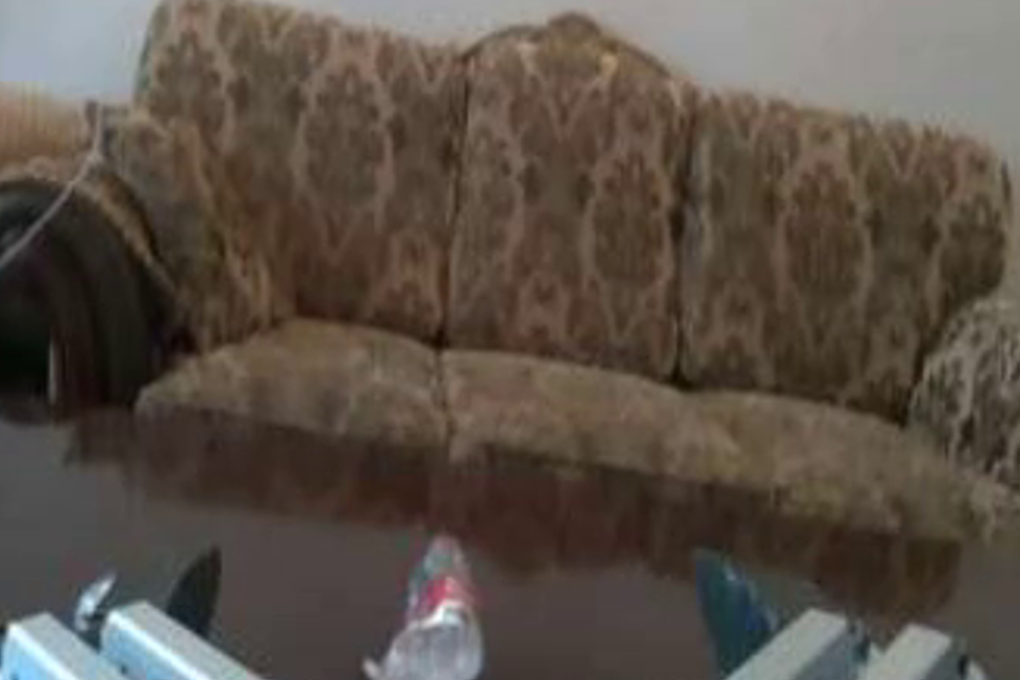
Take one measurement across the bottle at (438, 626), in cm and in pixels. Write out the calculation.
Physical size ≈ 6.7 cm
Endpoints: (407, 610), (482, 649)
Size in the image = √((482 - 407)² + (649 - 610)²) = 85 px
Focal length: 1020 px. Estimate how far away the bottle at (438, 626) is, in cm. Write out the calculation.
Distance from the camera = focal length × physical size / size in the image = 1020 × 6.7 / 85 = 80.4 cm
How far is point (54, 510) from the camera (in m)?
1.03
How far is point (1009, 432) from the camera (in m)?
2.01
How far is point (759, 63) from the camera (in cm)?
267.8
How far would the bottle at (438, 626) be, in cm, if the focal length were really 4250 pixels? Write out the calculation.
Distance from the camera = focal length × physical size / size in the image = 4250 × 6.7 / 85 = 335.0 cm
